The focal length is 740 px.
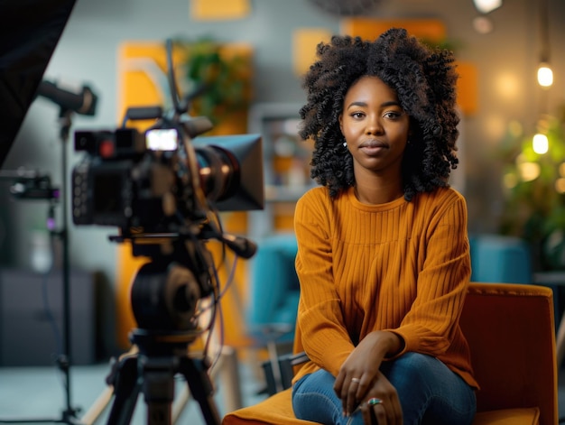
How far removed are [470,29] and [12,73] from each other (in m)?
4.07

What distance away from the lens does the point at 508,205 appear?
4.64 meters

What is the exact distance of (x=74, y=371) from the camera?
4.09 meters

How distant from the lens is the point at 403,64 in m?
1.43

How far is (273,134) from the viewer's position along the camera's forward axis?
4.81 metres

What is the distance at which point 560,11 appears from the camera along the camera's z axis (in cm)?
500

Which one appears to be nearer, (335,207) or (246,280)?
(335,207)

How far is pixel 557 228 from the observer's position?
404cm

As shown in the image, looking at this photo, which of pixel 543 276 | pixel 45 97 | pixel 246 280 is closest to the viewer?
pixel 45 97

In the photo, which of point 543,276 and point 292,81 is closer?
point 543,276

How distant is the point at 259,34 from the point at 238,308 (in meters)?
3.00

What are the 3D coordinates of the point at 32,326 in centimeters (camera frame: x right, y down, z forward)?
(-144, 65, 424)

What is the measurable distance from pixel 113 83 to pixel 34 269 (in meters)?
1.30

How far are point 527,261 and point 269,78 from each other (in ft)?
6.94

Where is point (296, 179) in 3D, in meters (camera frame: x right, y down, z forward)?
(0.09, -0.21, 4.70)

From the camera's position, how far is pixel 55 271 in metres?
4.30

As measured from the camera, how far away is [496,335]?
158 cm

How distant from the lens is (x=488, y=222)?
196 inches

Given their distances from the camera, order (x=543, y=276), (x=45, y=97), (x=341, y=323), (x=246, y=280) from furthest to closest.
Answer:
(x=246, y=280)
(x=543, y=276)
(x=45, y=97)
(x=341, y=323)

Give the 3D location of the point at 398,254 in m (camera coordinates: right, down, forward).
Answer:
(0.22, 0.08, 1.43)

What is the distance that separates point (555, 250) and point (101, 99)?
116 inches

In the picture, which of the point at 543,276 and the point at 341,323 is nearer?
the point at 341,323

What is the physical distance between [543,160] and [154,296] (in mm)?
3722
